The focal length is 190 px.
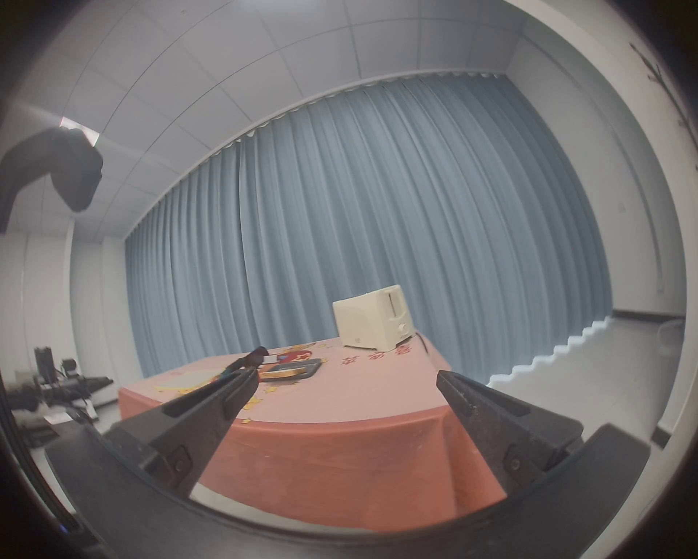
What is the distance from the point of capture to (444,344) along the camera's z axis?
1177 mm

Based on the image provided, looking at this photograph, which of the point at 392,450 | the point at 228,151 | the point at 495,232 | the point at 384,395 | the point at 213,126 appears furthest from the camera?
the point at 228,151

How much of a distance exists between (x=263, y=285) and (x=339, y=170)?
1.10 m

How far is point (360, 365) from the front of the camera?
1.384 ft

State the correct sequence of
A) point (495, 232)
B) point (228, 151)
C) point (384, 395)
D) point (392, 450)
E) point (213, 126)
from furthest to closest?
point (228, 151) > point (213, 126) > point (495, 232) > point (384, 395) > point (392, 450)

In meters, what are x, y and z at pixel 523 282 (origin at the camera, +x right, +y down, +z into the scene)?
(1.262, 0.023, 1.065)

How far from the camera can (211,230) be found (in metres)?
1.60

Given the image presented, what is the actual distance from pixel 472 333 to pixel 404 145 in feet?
4.87

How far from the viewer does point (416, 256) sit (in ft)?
4.08

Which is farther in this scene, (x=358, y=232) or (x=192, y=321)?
(x=192, y=321)

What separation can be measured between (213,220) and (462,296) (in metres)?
2.28

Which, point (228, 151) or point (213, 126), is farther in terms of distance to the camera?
point (228, 151)

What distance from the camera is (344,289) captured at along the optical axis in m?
1.32

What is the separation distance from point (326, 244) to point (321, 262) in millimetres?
136

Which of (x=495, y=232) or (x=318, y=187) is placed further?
(x=318, y=187)

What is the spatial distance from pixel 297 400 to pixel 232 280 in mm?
1522

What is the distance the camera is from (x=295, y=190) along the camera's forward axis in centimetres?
142.8

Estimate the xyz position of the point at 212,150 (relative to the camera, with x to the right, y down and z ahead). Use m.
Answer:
(-1.605, -1.504, 1.642)

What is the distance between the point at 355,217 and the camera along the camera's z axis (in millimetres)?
1325

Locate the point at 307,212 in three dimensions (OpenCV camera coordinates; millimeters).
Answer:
(-316, -509, 1387)

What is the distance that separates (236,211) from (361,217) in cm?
115.2

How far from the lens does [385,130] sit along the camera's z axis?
1.28 m

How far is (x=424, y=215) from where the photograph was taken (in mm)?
1239
